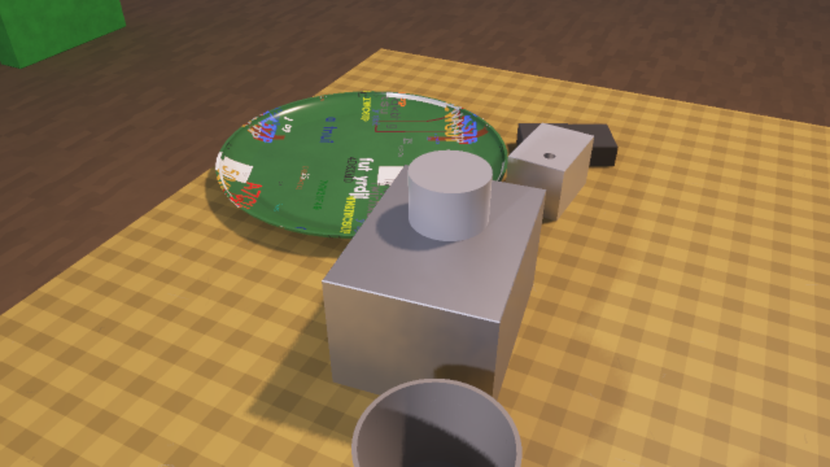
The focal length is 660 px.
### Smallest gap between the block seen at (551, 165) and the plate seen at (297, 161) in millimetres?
5 millimetres

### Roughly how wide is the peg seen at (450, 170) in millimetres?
46 millimetres

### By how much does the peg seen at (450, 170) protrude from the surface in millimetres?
31 millimetres

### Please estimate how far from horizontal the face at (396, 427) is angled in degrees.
77°

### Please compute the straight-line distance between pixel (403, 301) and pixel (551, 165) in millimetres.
214 millimetres

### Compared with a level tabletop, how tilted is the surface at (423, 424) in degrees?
77°

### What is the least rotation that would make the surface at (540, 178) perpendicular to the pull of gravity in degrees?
90°

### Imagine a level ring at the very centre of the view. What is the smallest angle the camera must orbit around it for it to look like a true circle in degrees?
54°

